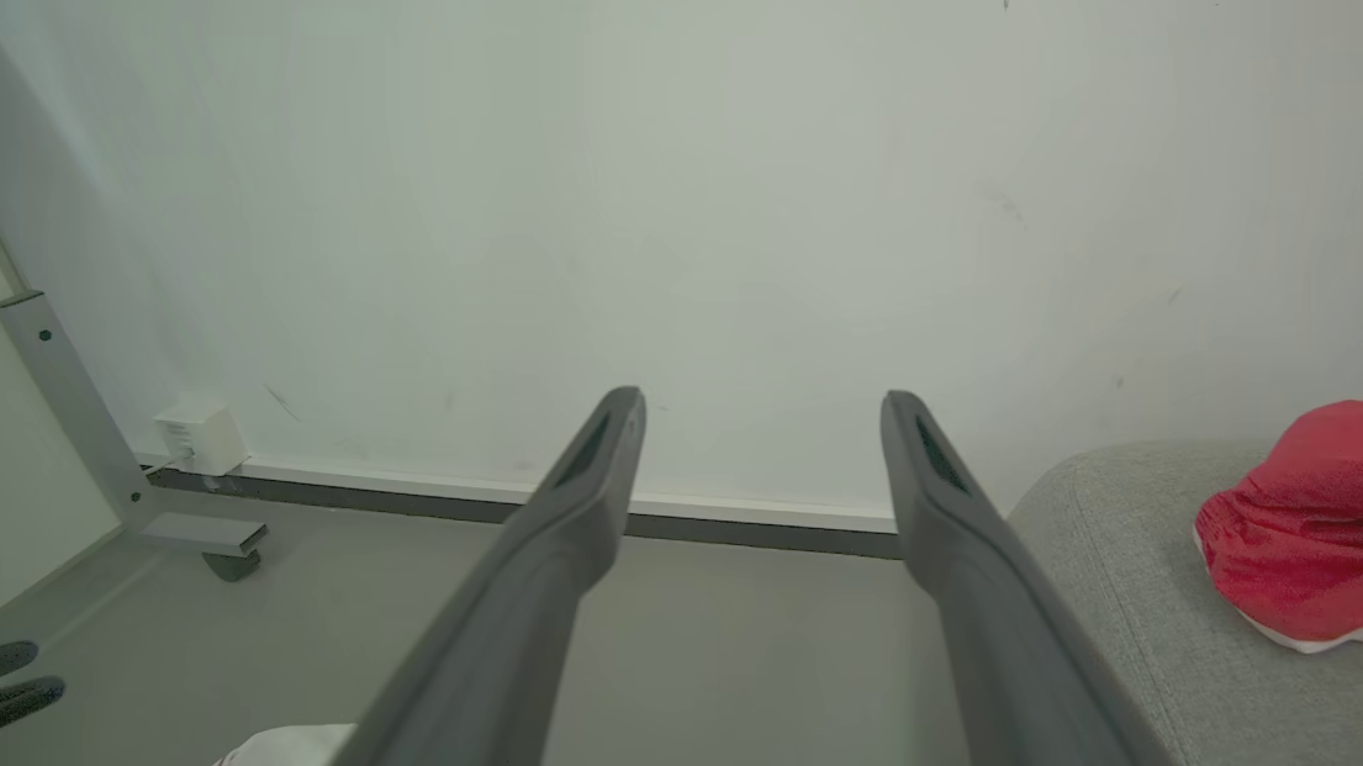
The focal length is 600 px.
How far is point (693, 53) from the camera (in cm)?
52.5
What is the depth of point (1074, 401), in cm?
61.6
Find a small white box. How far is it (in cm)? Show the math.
Pixel: (199, 434)
Opposite edges: (183, 398), (219, 475)
Span in the image = √((219 − 183)² + (475 − 398)²) = 85 px
Real span ≈ 12.0 cm
Distance from the camera = focal length × real span ÷ span in the image = 600 × 12.0 ÷ 85 = 84.7 cm
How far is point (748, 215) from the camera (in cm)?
58.3
